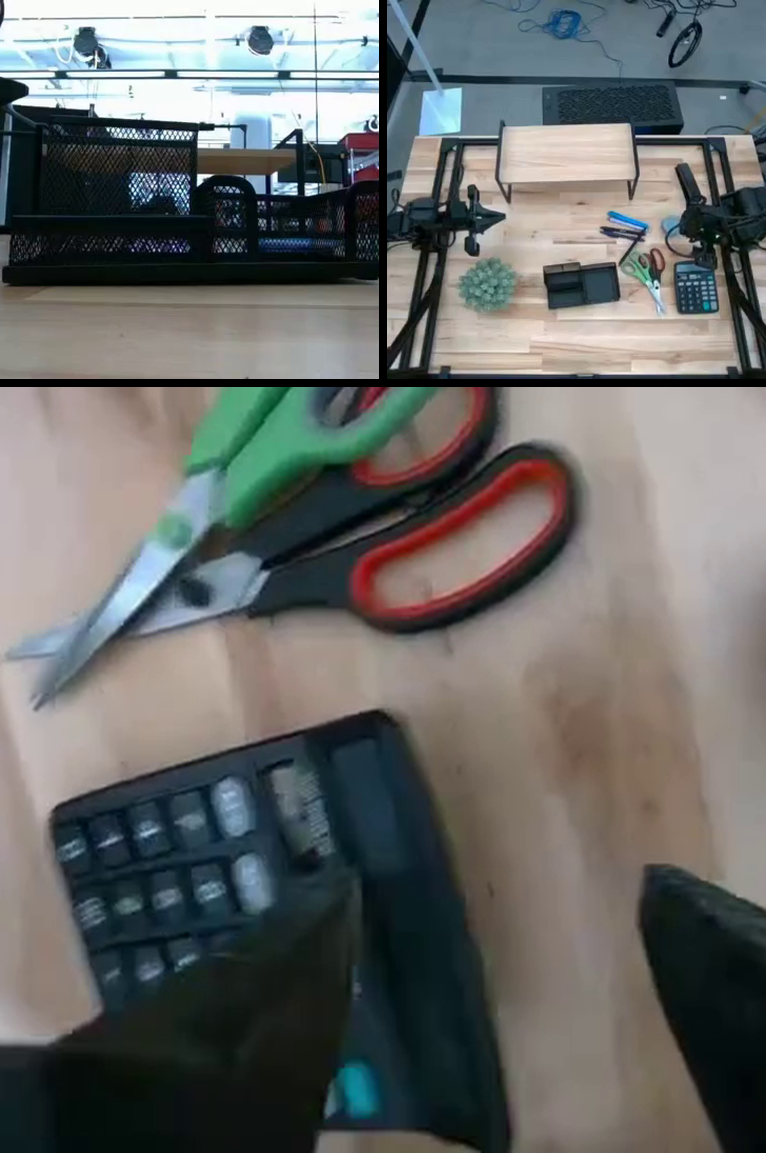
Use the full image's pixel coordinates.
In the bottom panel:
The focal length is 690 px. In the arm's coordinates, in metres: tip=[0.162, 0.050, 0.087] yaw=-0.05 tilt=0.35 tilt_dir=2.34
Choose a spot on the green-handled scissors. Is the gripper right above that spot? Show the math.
Green-handled scissors: at (282, 449)
Spot straight below the gripper: (553, 797)
Gap right in the picture ~ -0.074 m
Gap up in the picture ~ 0.096 m
Picture right, in the arm's axes = (cos(yaw), sin(yaw)) = (cos(-0.05), sin(-0.05)) = (0.999, -0.050)
Picture up, in the arm's axes = (-sin(yaw), cos(yaw)) = (0.050, 0.999)
Move = gap right * picture right + gap up * picture up = -0.074 * (0.999, -0.050) + 0.096 * (0.050, 0.999) = (-0.069, 0.100) m
New position = tip + move = (0.162, 0.050) + (-0.069, 0.100) = (0.093, 0.150) m
Distance to move = sqrt((-0.069)**2 + 0.100**2) = 0.121 m
Lined up (within 0.02 m)? 0.121 >= 0.02, so no
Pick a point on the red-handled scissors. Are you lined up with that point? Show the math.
Red-handled scissors: at (452, 545)
Spot straight below the gripper: (553, 797)
Gap right in the picture ~ -0.030 m
Gap up in the picture ~ 0.072 m
Picture right, in the arm's axes = (cos(yaw), sin(yaw)) = (cos(-0.05), sin(-0.05)) = (0.999, -0.050)
Picture up, in the arm's axes = (-sin(yaw), cos(yaw)) = (0.050, 0.999)
Move = gap right * picture right + gap up * picture up = -0.030 * (0.999, -0.050) + 0.072 * (0.050, 0.999) = (-0.026, 0.073) m
New position = tip + move = (0.162, 0.050) + (-0.026, 0.073) = (0.136, 0.123) m
Distance to move = sqrt((-0.026)**2 + 0.073**2) = 0.077 m
Lined up (within 0.02 m)? 0.077 >= 0.02, so no
